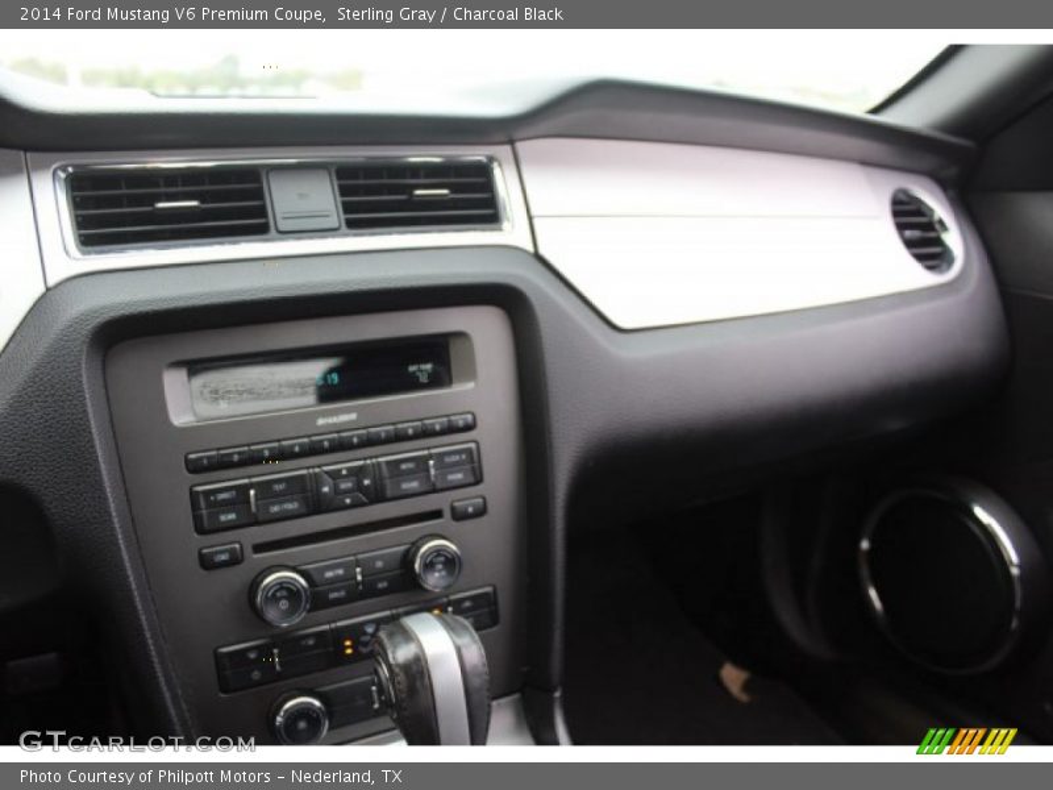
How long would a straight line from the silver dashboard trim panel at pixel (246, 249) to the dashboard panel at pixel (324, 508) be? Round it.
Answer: 0.17 meters.
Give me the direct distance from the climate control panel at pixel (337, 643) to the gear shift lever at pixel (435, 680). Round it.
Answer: 0.11 meters.
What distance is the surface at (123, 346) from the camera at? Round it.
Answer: 0.81 meters.
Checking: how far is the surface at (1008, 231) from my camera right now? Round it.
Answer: 1.16 meters.
